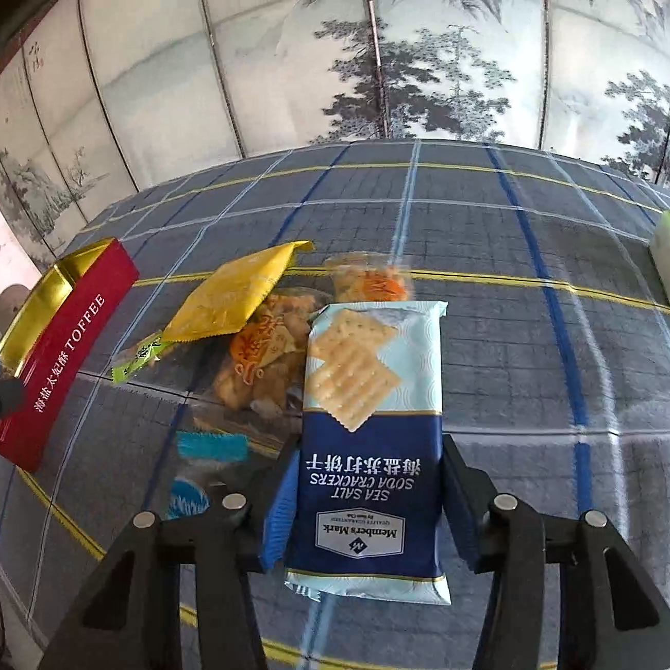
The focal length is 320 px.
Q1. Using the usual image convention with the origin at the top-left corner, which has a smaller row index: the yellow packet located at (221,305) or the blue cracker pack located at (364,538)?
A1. the yellow packet

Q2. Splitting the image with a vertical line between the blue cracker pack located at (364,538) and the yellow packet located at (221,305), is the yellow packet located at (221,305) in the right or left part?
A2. left

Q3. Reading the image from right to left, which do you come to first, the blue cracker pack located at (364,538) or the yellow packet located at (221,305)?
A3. the blue cracker pack

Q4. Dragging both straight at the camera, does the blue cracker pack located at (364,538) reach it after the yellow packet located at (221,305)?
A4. no

